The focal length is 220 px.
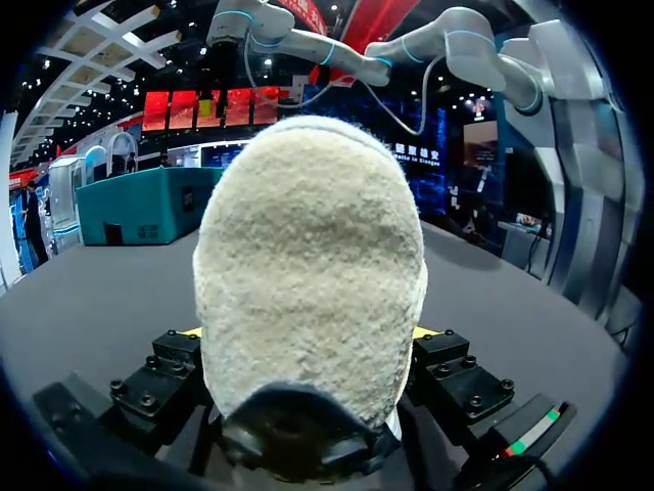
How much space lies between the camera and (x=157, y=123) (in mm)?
3514

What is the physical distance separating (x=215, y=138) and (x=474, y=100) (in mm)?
5302

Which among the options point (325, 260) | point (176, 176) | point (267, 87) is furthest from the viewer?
point (267, 87)

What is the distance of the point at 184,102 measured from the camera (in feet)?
11.62

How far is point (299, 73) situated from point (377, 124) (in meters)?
3.30

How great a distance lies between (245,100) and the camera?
4.02m

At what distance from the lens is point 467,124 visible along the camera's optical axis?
2508 mm

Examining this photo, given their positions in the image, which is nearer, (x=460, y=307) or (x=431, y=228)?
(x=460, y=307)

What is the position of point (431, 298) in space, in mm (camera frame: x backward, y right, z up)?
(-197, 116, -56)

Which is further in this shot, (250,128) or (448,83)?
(250,128)

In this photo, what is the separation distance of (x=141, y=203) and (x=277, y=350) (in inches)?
16.11

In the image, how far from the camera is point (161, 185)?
0.969ft

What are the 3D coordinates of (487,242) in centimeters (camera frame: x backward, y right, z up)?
(-210.1, 211.3, 0.8)

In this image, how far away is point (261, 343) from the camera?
0.05 metres

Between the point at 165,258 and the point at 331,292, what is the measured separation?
32.6 centimetres

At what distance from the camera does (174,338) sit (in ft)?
0.23

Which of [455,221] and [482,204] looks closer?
[482,204]

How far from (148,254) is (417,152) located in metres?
2.83

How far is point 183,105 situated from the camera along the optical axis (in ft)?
11.71

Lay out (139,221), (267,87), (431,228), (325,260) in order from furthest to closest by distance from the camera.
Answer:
(267,87), (431,228), (139,221), (325,260)

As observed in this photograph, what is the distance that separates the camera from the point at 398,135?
2.25 m

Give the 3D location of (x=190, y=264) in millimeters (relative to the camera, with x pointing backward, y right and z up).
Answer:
(-261, -178, -29)
